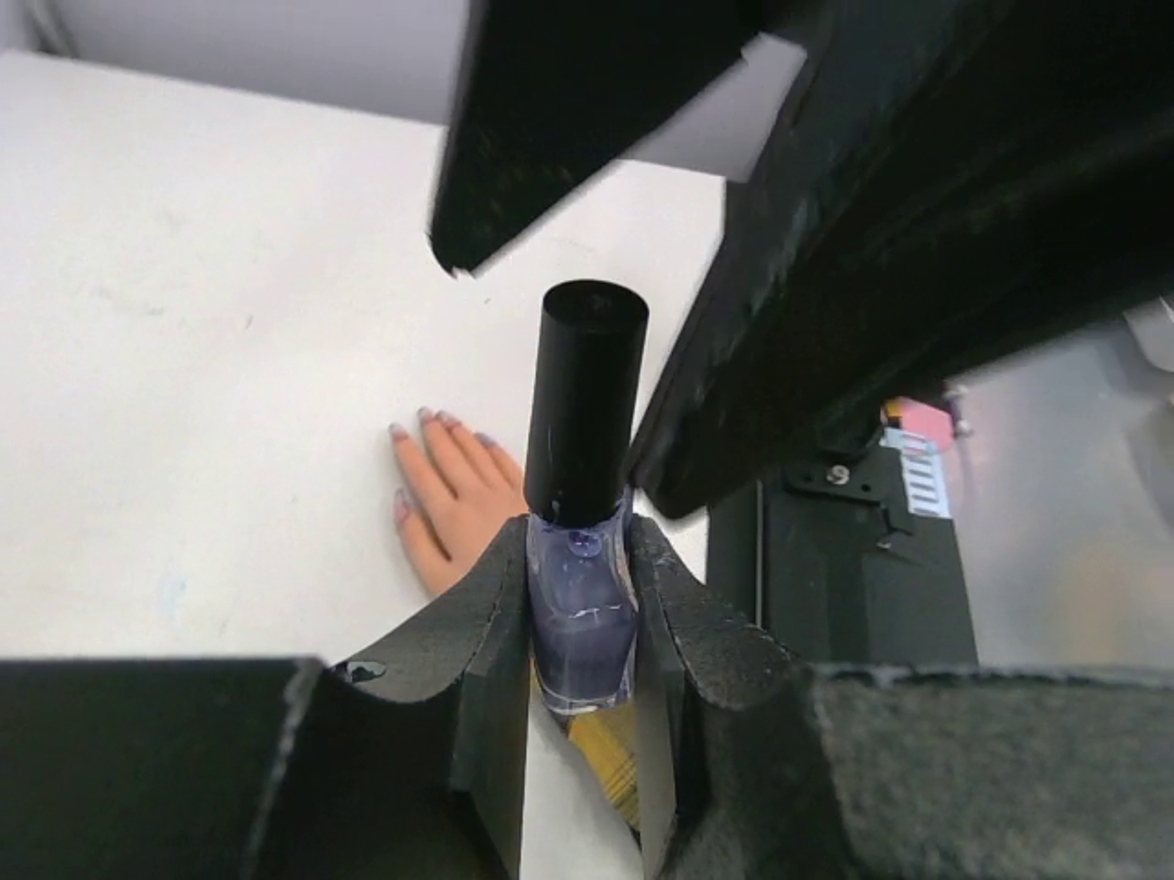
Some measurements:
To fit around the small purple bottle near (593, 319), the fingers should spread 0.7 in.
